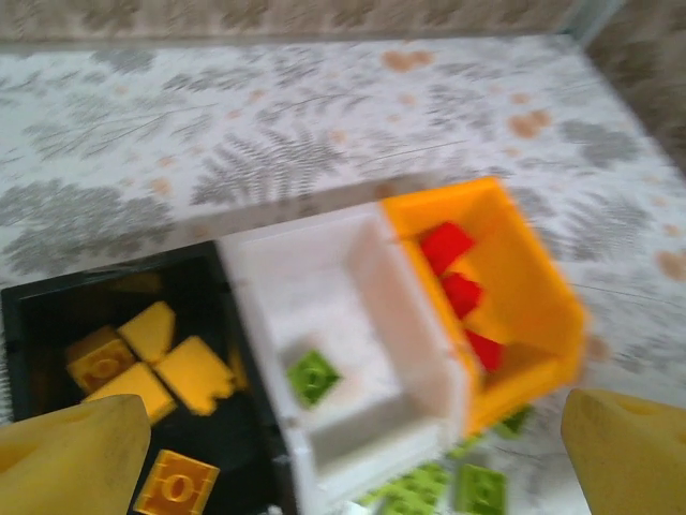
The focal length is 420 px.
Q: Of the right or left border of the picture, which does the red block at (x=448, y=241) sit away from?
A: left
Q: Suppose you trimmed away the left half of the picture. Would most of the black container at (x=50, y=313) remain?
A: no
